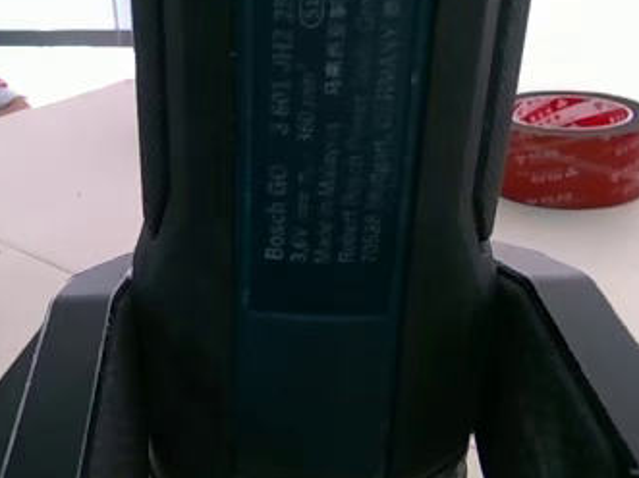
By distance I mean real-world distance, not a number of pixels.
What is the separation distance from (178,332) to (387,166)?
26 mm

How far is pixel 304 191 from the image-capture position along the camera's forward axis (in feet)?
0.216

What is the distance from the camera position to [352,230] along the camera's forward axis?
0.067 meters

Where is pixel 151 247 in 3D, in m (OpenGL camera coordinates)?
(-0.017, -0.001, -0.074)

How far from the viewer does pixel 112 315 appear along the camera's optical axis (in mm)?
74

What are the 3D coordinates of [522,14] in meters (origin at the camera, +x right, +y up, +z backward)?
(0.017, 0.019, -0.067)

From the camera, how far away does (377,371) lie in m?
0.073

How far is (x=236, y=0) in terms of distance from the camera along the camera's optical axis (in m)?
0.061

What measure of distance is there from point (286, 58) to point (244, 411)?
0.112ft

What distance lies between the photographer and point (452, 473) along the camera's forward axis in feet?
0.277

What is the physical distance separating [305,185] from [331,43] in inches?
0.47

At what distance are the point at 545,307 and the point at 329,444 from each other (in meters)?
0.024

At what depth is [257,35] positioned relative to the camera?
61mm

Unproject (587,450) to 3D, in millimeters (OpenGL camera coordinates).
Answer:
(21, -17, -64)

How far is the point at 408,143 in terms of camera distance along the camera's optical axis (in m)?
0.065

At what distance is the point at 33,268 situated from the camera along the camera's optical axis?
461 millimetres
